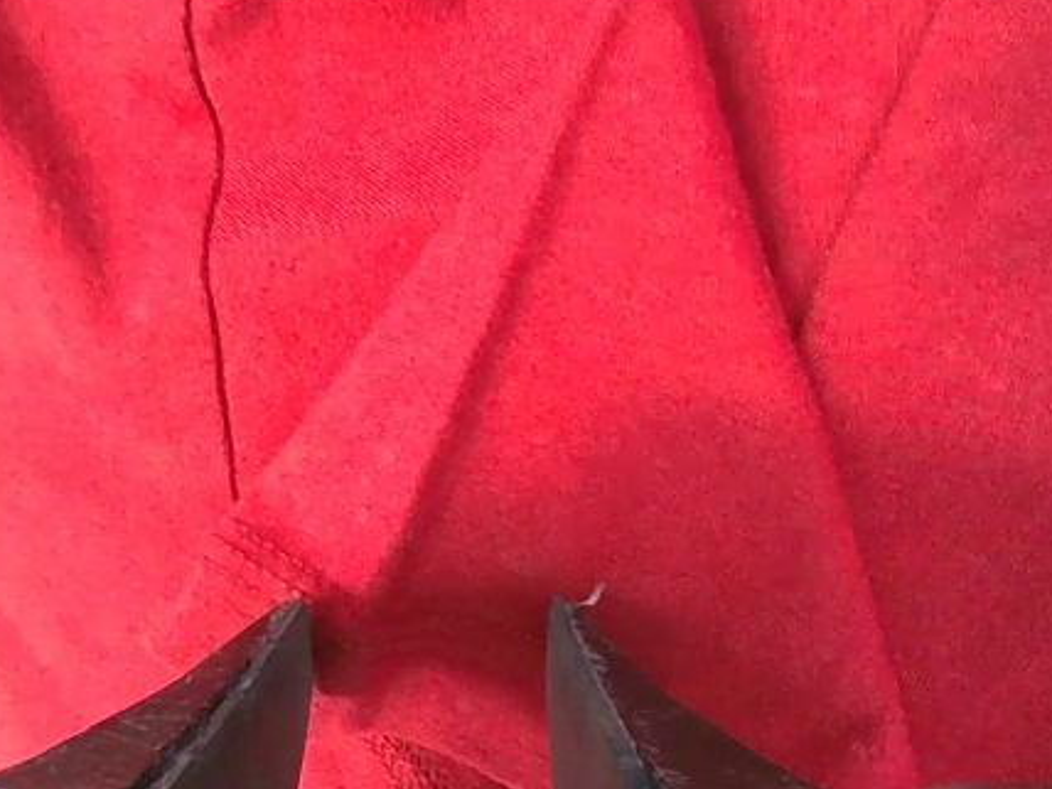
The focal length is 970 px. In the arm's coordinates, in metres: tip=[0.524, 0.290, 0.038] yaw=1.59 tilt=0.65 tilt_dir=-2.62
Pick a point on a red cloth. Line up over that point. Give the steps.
Red cloth: at (753, 278)
Where the gripper would land: (425, 628)
Error right in the picture ≈ 0.043 m
Error up in the picture ≈ 0.053 m
Picture right, in the arm's axes = (cos(yaw), sin(yaw)) = (cos(1.59), sin(1.59)) = (-0.019, 1.000)
Picture up, in the arm's axes = (-sin(yaw), cos(yaw)) = (-1.000, -0.019)
Move = error right × picture right + error up × picture up = 0.043 × (-0.019, 1.000) + 0.053 × (-1.000, -0.019) = (-0.054, 0.042) m
New position = tip + move = (0.524, 0.290) + (-0.054, 0.042) = (0.470, 0.332) m
Distance to move = √((-0.054)² + 0.042²) = 0.068 m
Lined up before the move (within 0.02 m)? 0.068 ≥ 0.02, so no
